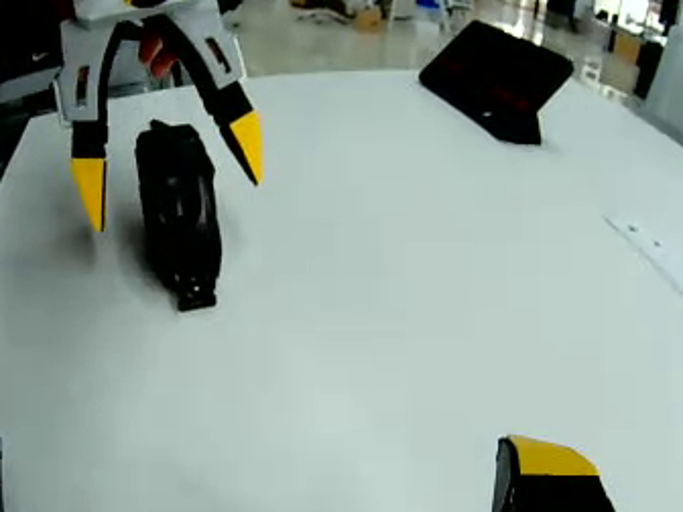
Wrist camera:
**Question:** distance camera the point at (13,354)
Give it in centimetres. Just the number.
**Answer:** 19.7

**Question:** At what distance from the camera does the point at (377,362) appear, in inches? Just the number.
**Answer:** 9.4

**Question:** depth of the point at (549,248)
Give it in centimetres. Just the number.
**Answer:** 33.8

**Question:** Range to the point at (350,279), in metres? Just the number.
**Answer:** 0.286

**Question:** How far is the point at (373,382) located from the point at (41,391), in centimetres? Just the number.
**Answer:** 18.3

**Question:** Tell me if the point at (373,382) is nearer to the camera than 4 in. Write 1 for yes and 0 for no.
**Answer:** 0

